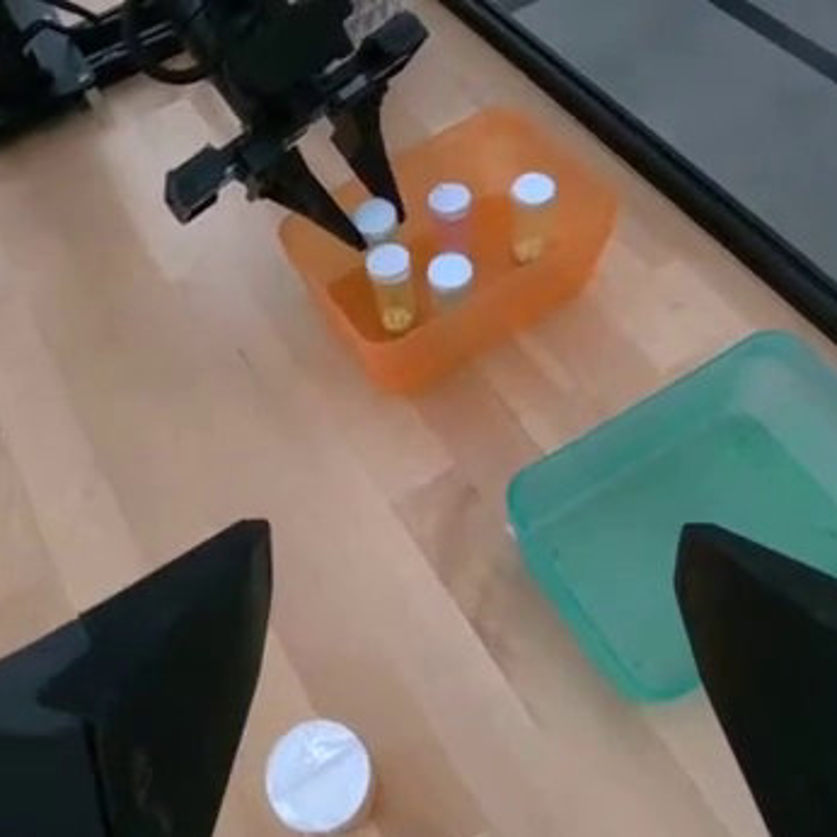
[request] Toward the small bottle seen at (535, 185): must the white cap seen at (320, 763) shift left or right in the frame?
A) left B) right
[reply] B
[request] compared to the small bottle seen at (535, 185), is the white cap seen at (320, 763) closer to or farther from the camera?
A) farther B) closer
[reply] B
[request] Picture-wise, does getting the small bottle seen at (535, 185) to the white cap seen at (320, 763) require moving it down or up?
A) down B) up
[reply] A
